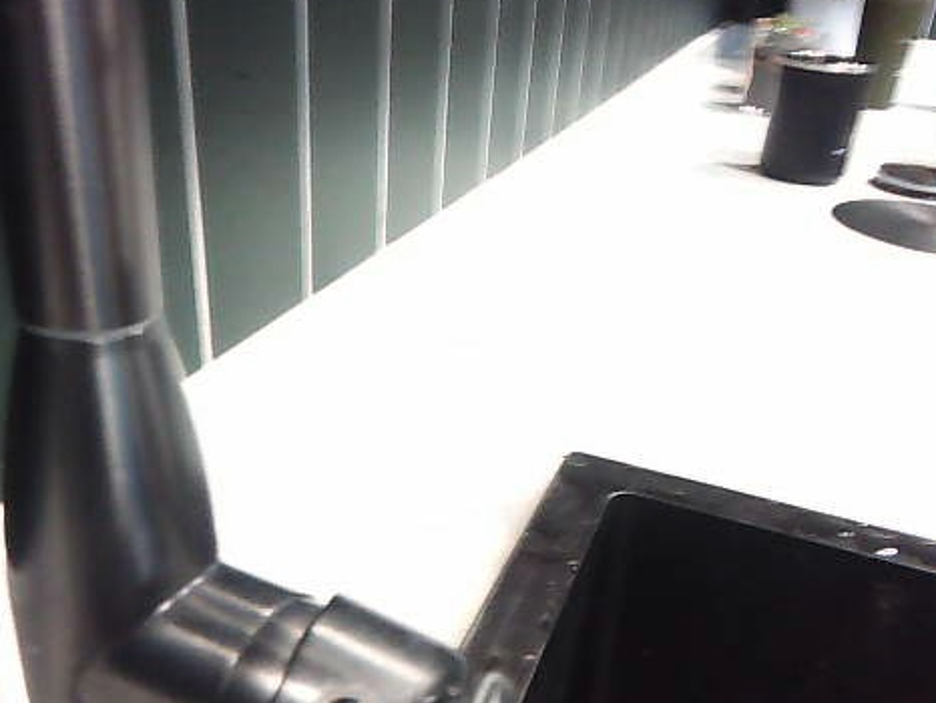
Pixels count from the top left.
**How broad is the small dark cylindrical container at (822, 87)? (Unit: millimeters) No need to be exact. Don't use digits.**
seventy-one millimetres

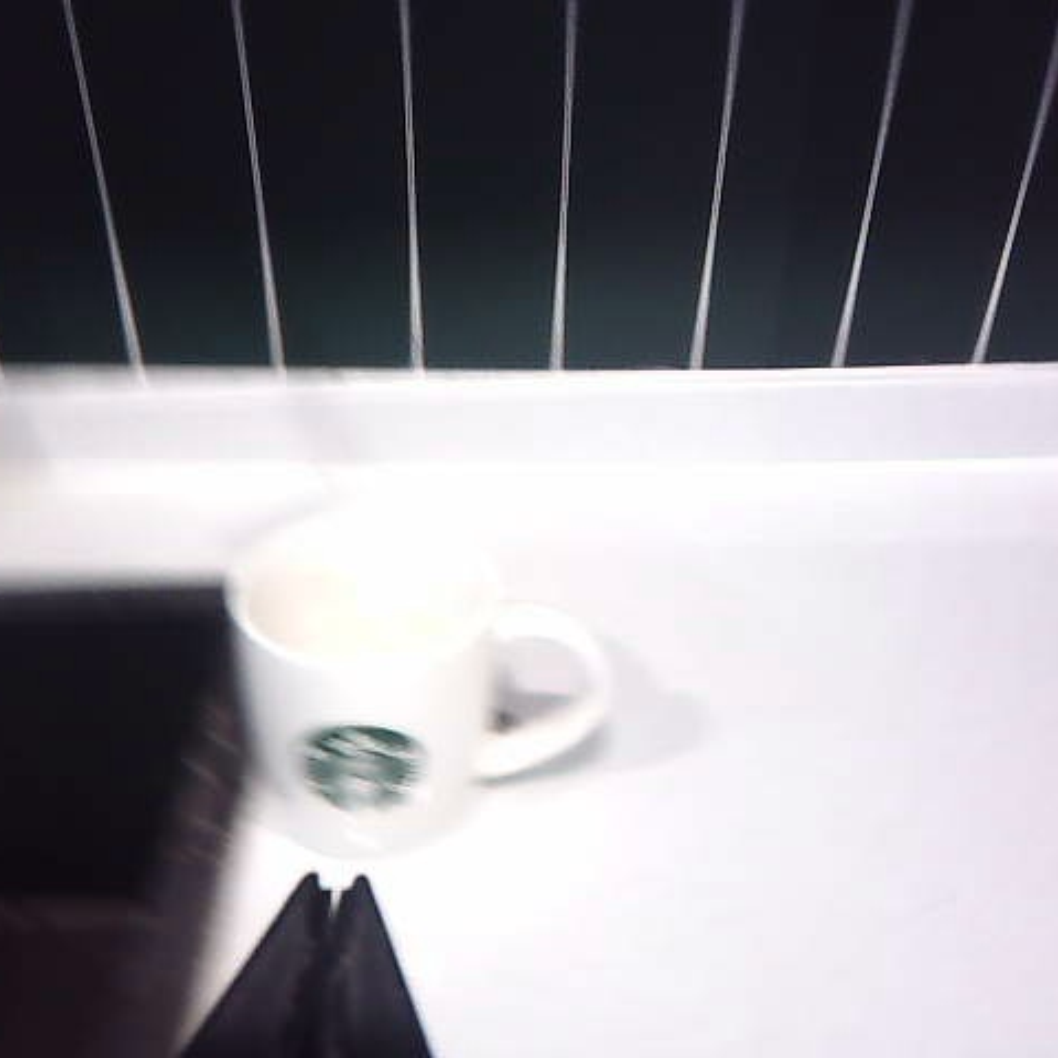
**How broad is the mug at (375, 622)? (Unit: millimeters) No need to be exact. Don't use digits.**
ninety-nine millimetres

